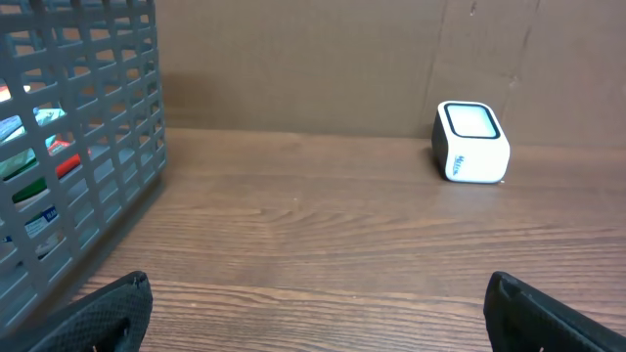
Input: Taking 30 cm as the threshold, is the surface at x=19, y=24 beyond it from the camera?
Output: No
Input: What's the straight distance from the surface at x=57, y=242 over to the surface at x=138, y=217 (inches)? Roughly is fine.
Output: ~5 in
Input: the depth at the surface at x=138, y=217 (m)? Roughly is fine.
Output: ~0.38 m
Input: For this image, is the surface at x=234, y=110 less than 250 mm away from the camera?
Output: No
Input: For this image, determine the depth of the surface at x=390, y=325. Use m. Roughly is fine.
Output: ~0.27 m
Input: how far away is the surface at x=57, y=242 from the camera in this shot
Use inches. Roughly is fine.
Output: ~10 in
